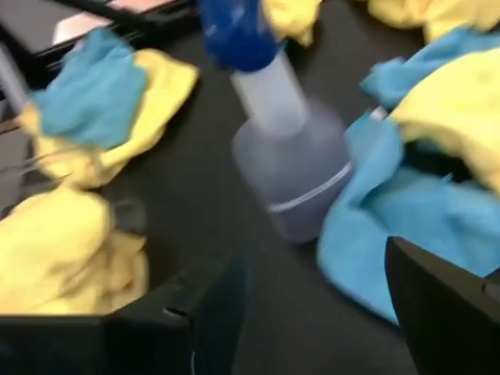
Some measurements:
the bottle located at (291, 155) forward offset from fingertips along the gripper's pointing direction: 14.7 cm.
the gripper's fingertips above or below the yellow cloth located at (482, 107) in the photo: Below.
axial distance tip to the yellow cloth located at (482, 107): 24.6 cm.
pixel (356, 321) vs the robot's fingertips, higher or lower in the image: Lower.
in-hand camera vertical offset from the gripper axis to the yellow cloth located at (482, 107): Up 1.6 cm.
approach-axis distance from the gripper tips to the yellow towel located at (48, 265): 14.5 cm.
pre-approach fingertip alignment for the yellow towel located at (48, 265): Left 21.4 cm / down 10.2 cm.
